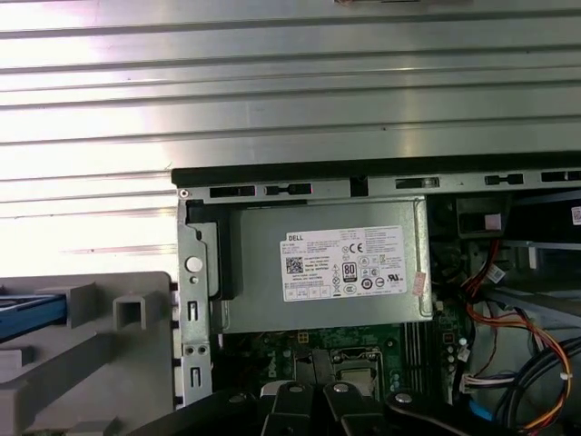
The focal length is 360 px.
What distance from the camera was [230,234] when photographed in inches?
8.64

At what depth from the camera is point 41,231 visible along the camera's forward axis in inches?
14.81

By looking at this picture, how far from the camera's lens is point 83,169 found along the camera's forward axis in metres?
0.379

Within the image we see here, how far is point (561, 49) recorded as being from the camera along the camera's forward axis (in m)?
0.394

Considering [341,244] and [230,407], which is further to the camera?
[341,244]

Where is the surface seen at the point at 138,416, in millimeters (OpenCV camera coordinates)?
(-156, 199, 364)

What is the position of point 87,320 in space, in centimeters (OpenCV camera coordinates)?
(-20.2, 9.7, 35.4)

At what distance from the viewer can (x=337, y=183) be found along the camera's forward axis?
215 millimetres

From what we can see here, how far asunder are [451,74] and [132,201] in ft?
1.221

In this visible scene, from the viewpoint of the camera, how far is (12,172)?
377mm

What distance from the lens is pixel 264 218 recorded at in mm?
222

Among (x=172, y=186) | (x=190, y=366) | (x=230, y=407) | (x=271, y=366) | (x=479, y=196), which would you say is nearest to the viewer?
(x=230, y=407)

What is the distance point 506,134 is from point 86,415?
0.533 metres

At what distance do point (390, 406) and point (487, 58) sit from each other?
1.374 ft

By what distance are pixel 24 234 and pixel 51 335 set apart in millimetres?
110

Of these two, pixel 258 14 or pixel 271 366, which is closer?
pixel 271 366

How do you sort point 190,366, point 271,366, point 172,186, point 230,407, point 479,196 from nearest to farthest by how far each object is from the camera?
point 230,407
point 190,366
point 479,196
point 271,366
point 172,186

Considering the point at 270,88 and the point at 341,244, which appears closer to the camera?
the point at 341,244

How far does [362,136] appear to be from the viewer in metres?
0.387

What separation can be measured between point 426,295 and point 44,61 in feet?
1.446

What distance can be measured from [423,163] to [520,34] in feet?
0.998

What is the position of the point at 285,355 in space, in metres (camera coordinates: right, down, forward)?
(-0.005, 0.131, 0.352)

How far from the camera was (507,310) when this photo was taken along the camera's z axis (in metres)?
0.338
